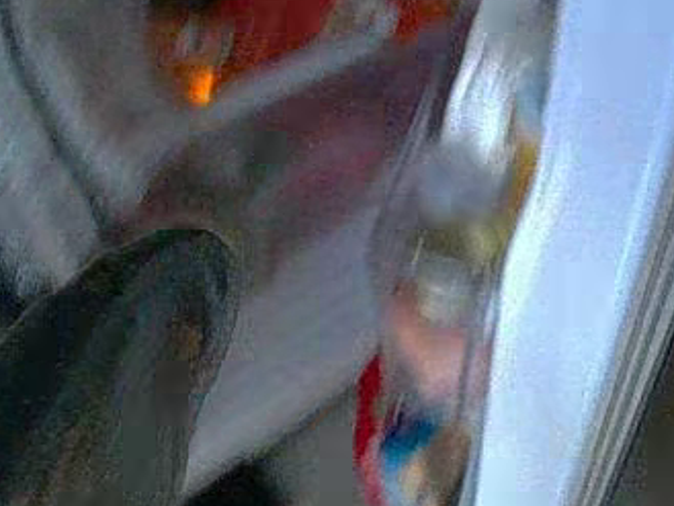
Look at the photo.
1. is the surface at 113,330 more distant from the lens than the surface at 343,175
no
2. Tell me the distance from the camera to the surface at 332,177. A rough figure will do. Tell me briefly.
Approximately 36 inches.
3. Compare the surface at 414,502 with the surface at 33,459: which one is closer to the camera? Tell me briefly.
Looks like the surface at 33,459.
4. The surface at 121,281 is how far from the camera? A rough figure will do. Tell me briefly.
3 inches.
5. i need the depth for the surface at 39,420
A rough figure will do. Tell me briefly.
About 3 inches from the camera.
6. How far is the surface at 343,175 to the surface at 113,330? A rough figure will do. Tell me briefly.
34 inches
